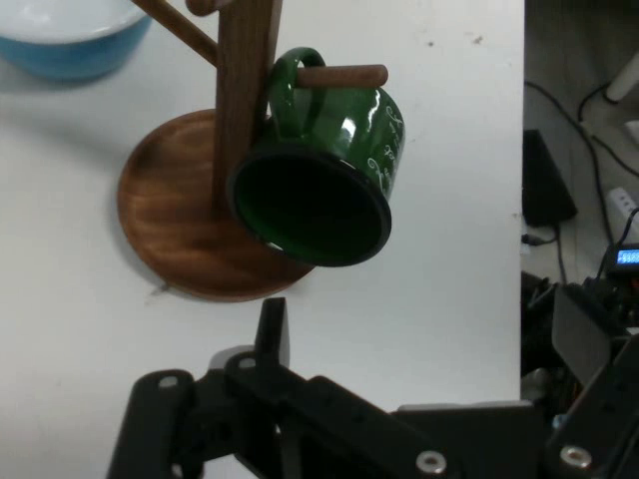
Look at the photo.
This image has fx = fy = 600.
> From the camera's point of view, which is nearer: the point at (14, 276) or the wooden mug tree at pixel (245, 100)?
the wooden mug tree at pixel (245, 100)
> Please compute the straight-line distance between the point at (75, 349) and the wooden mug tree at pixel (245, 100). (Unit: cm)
about 18.6 cm
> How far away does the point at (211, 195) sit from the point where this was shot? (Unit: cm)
about 42.5 cm
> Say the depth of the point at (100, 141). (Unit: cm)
about 43.7 cm
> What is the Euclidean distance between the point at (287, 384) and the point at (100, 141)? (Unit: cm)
about 36.0 cm
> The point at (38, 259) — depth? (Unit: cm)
about 38.9 cm
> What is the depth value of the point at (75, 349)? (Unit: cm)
about 36.9 cm
